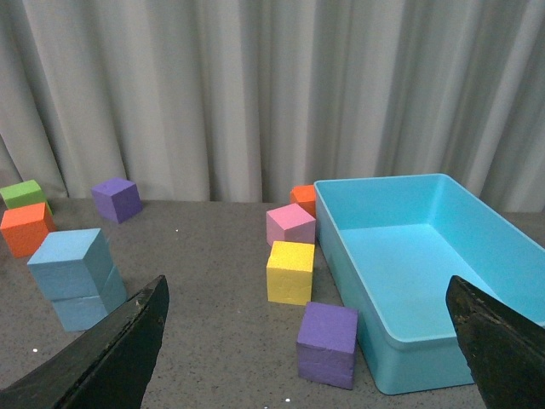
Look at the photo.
Operator: How far forward of the tool tip is the purple cube near (327, 343), along the tool axis (cm)? Leave out the unit.
Robot: 15.0
Operator: how much to move the arm left or right and up or down so it lines up with the purple cube near (327, 343)
Use cm.
Robot: right: 4.6, down: 21.8
